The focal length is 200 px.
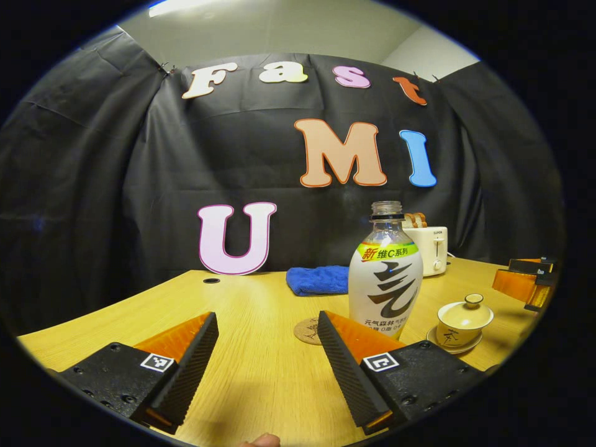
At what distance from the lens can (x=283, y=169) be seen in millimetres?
690

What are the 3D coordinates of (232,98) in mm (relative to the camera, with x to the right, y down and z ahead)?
(-258, -626, 671)

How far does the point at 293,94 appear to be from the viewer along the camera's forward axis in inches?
27.82

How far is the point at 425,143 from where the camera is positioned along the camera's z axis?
0.728 meters

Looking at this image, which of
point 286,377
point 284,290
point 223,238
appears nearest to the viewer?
point 286,377

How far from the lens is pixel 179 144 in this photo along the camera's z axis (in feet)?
2.062

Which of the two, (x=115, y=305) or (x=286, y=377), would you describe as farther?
(x=115, y=305)

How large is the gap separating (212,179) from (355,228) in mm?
570

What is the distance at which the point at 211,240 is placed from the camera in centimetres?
65.0

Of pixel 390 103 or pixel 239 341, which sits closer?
pixel 239 341

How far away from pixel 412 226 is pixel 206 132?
84.2 cm

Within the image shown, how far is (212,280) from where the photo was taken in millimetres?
542

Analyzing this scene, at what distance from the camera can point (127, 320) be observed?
21.5cm

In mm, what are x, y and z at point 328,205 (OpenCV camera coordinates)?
(110, -72, 708)

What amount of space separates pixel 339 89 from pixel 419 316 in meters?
1.027

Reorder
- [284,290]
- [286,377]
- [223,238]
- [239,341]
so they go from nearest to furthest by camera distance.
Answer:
[286,377] < [239,341] < [284,290] < [223,238]

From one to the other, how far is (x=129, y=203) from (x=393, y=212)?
817mm

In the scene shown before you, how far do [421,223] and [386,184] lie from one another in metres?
0.250

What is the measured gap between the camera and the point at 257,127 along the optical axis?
67.9cm

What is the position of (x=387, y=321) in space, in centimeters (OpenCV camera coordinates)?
(8.5, 9.8, 14.7)

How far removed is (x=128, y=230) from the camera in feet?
1.804

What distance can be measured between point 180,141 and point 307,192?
557mm
